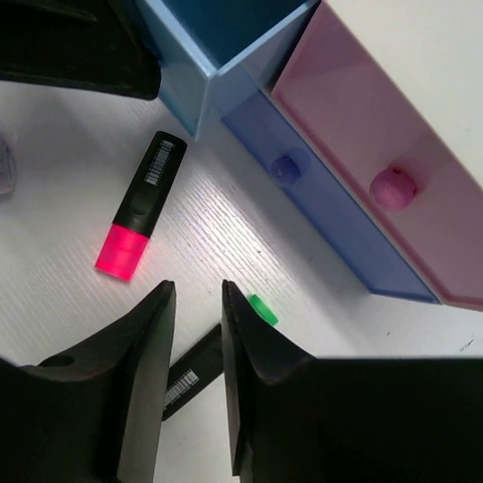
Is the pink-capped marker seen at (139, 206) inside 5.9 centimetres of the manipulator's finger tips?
no
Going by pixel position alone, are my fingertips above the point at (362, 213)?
no
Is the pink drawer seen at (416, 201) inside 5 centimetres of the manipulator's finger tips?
no
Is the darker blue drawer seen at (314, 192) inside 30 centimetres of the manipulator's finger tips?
yes
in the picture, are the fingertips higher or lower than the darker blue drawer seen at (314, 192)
lower
